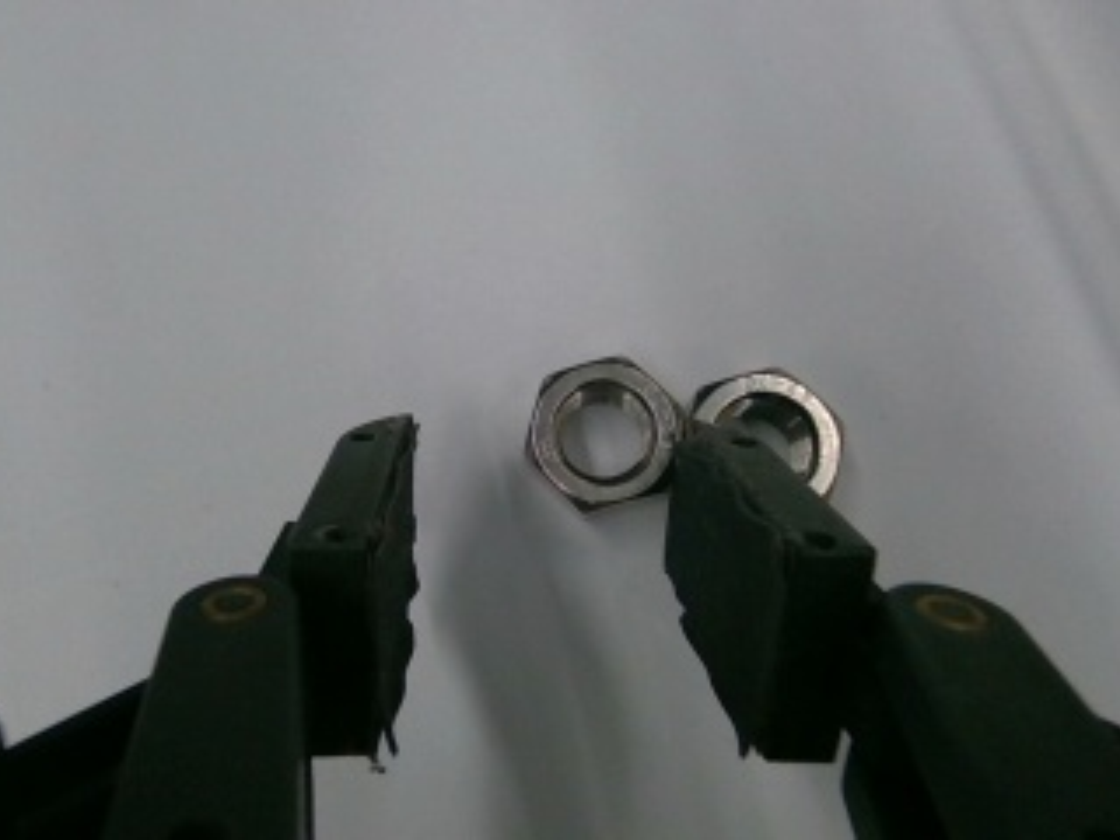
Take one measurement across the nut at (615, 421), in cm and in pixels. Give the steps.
Actual size ≈ 2.1 cm
Opposite edges: (553, 483), (655, 382)
Size in pixels = √((655 − 553)² + (483 − 382)²) = 144 px
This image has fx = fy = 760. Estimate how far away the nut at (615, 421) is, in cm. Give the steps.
Depth = focal length × actual size ÷ size in pixels = 760 × 2.1 ÷ 144 = 11.1 cm
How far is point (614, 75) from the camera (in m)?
0.133
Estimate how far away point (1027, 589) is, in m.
0.109
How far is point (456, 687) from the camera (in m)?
0.116
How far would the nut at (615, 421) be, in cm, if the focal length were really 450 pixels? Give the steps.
Depth = focal length × actual size ÷ size in pixels = 450 × 2.1 ÷ 144 = 6.6 cm
